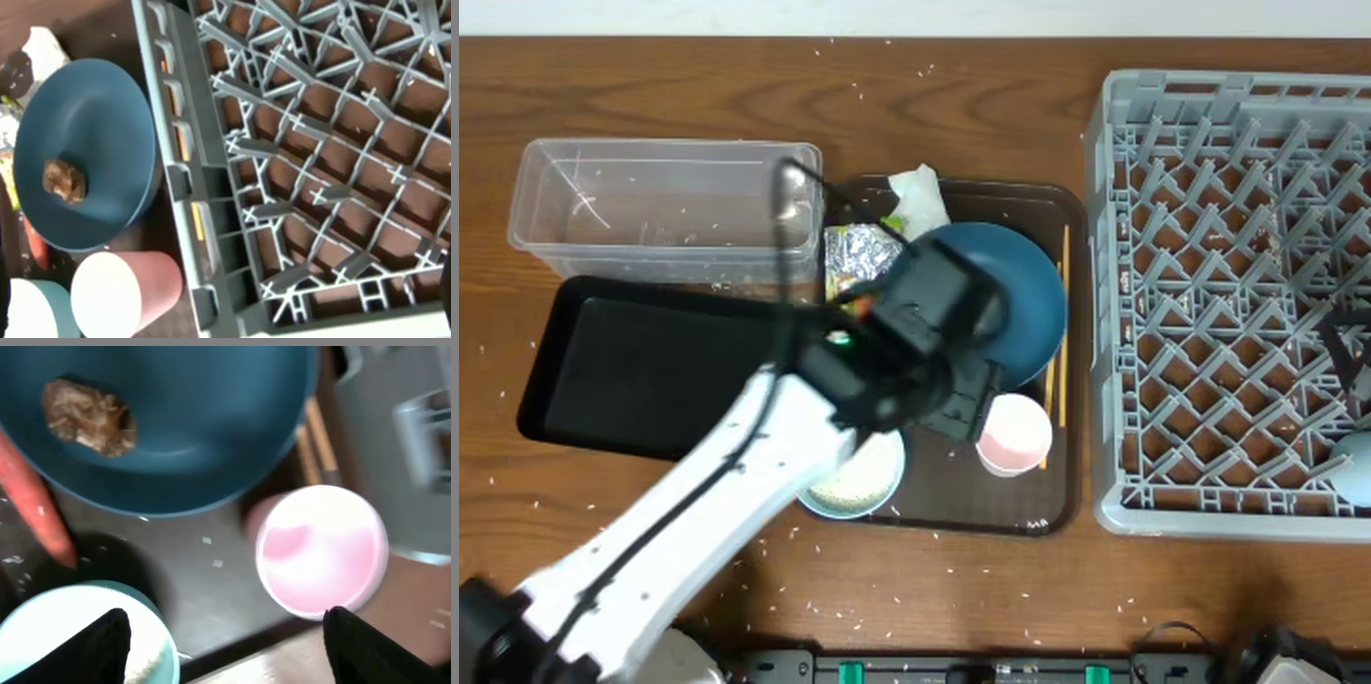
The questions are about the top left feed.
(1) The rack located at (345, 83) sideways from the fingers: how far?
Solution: 9.7 centimetres to the right
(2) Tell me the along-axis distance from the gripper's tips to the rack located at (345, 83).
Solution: 29.0 centimetres
